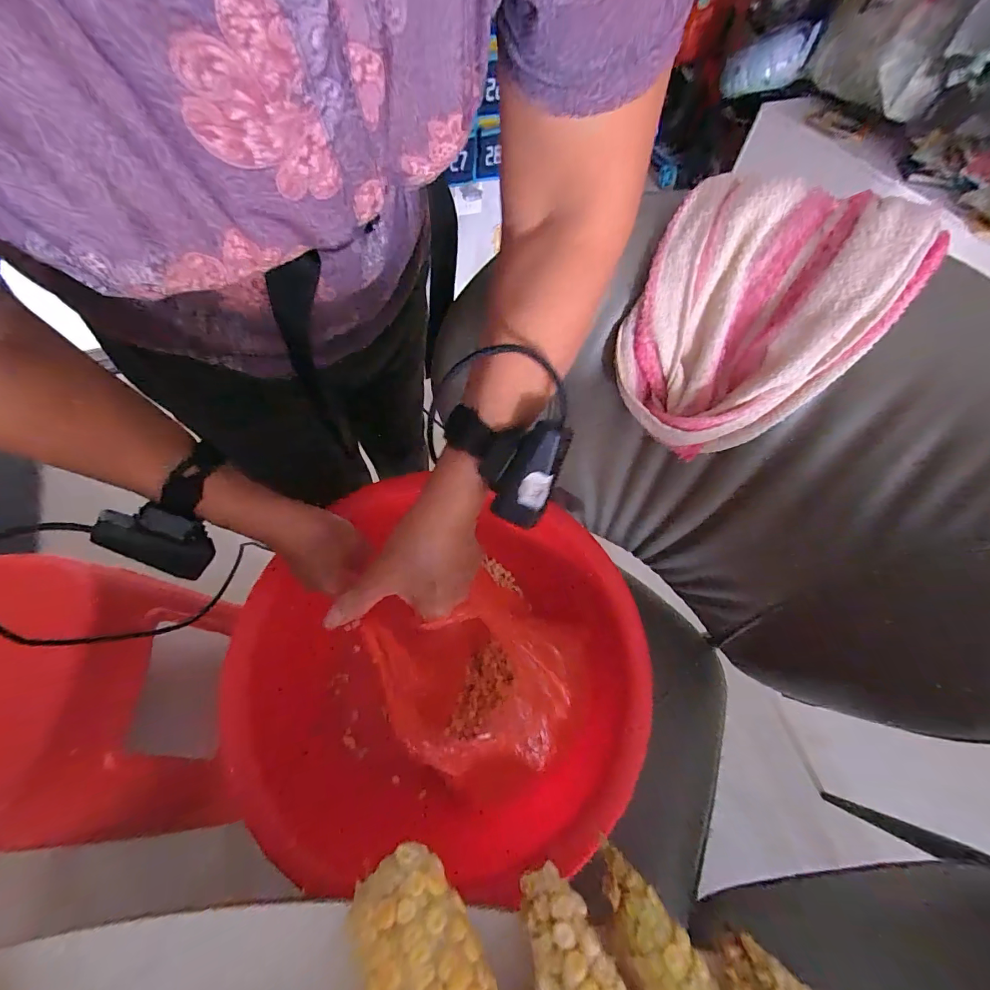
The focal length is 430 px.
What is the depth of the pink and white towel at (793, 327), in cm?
33.4
